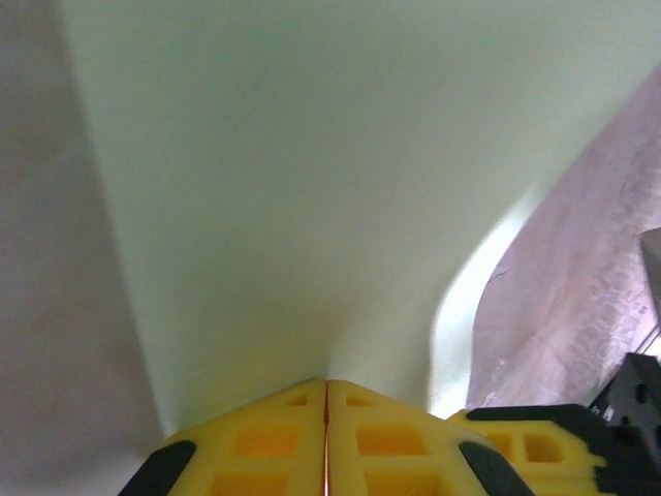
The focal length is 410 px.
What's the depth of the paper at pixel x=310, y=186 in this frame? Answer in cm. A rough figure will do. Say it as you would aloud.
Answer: Seven centimetres.
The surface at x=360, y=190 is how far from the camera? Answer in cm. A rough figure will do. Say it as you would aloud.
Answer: Eight centimetres.
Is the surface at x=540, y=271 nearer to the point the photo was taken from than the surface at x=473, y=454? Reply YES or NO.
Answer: NO.
